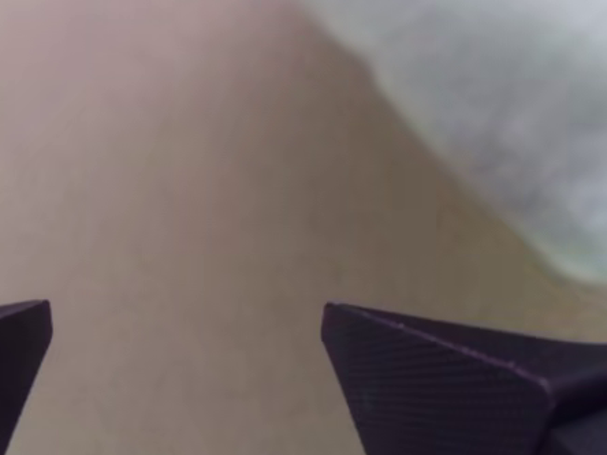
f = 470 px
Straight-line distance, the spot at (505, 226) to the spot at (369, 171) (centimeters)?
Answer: 10.2
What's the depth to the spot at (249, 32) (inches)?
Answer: 8.3
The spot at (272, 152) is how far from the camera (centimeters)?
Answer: 20.2
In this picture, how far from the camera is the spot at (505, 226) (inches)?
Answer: 10.4
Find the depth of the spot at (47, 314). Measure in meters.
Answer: 0.095
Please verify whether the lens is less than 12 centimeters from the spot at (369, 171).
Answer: no
